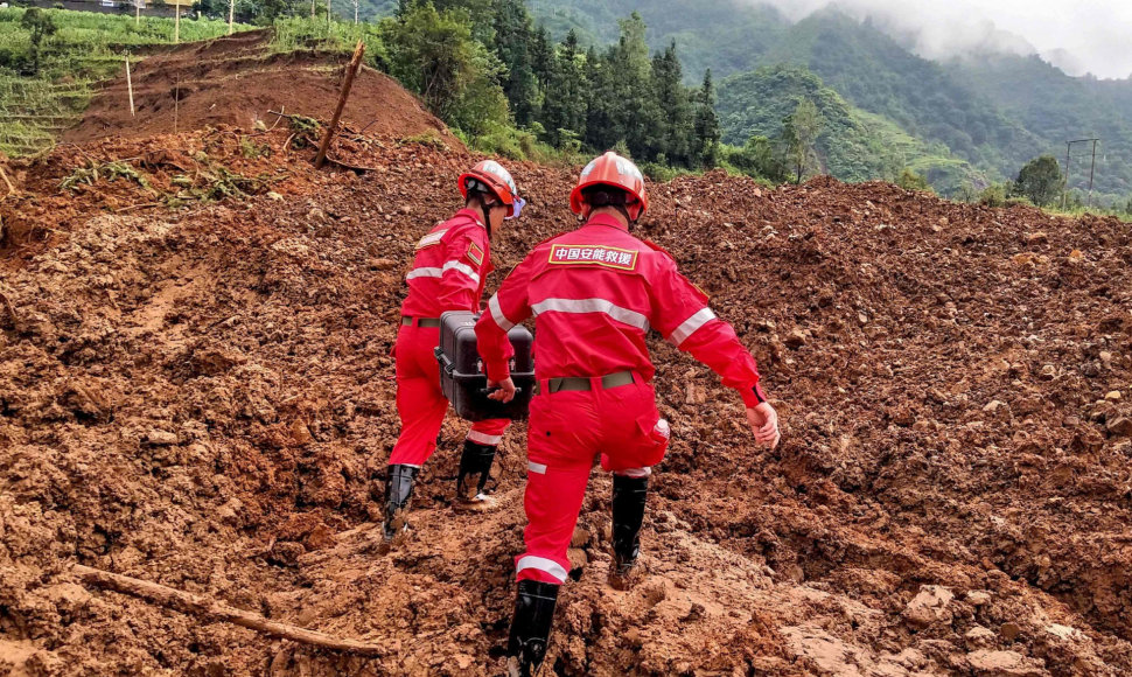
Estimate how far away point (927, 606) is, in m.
3.264
